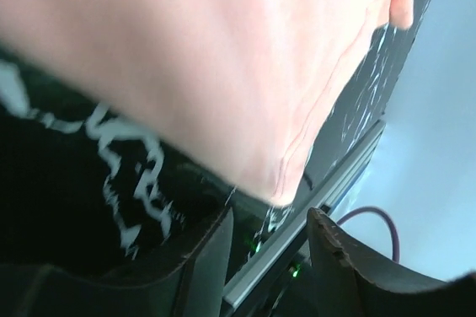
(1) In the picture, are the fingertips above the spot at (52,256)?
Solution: yes
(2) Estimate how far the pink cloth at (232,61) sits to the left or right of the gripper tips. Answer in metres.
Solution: left 0.009 metres
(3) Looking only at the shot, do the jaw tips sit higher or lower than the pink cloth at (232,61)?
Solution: lower
